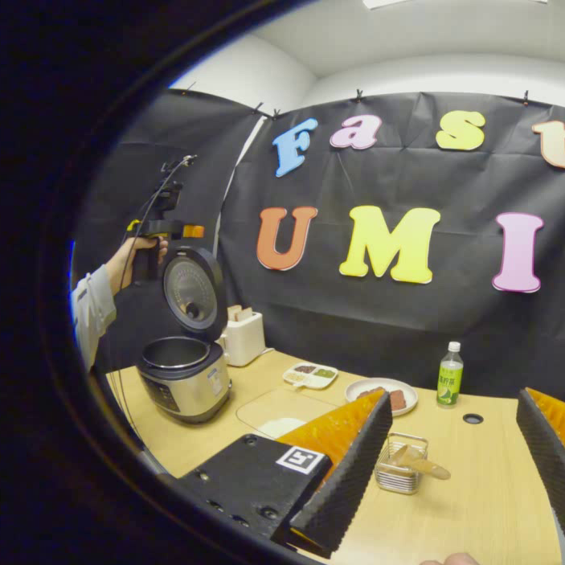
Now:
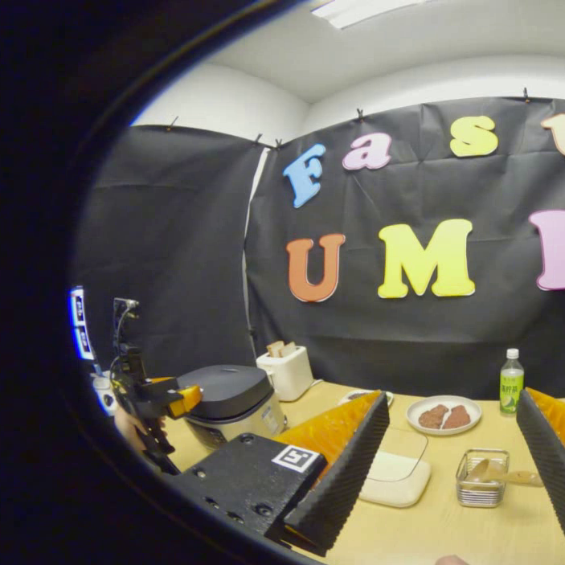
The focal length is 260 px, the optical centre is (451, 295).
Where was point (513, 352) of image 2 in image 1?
[455, 345]
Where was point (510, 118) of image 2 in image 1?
[503, 118]
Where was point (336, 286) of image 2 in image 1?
[300, 257]
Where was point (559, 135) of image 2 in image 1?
[547, 141]
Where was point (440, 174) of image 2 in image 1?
[421, 162]
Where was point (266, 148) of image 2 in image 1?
[263, 116]
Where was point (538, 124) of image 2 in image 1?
[529, 128]
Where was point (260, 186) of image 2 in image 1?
[249, 153]
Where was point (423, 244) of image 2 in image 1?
[390, 228]
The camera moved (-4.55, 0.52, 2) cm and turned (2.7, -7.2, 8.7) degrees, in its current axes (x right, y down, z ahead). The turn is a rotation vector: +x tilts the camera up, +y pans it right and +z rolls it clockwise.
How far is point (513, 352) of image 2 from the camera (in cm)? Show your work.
Match in image 1: (455, 345)
Lens distortion: too large to triangulate
Estimated depth ~ 61.7 cm
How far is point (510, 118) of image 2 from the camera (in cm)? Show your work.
Match in image 1: (503, 118)
Lens distortion: too large to triangulate
Estimated depth ~ 81.1 cm
